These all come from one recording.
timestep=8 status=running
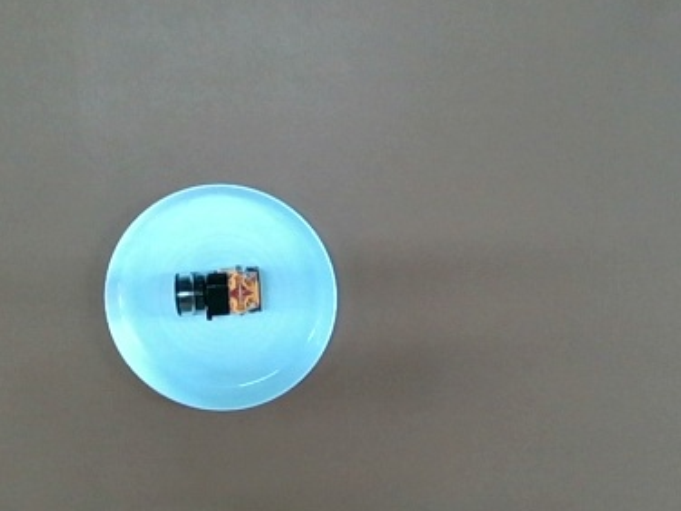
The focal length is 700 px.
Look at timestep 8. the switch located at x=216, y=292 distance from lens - 536 millimeters
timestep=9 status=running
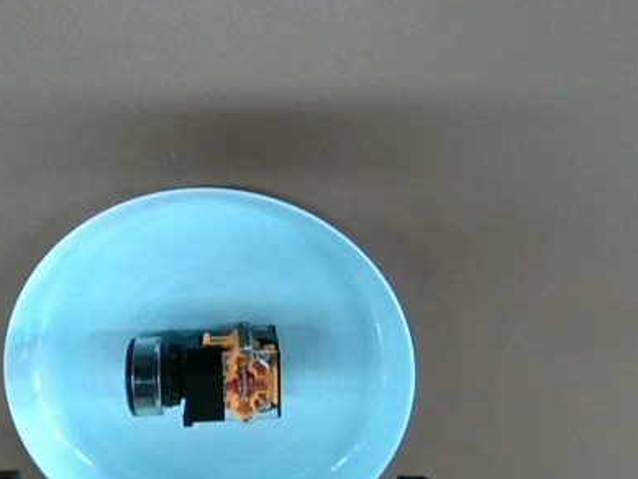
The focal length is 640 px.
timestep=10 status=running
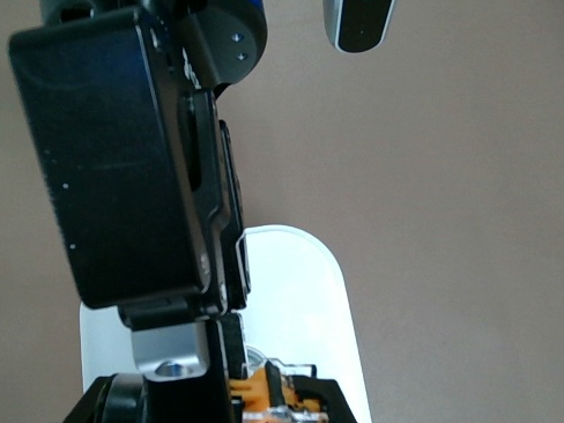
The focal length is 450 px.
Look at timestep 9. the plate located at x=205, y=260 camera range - 280 millimeters
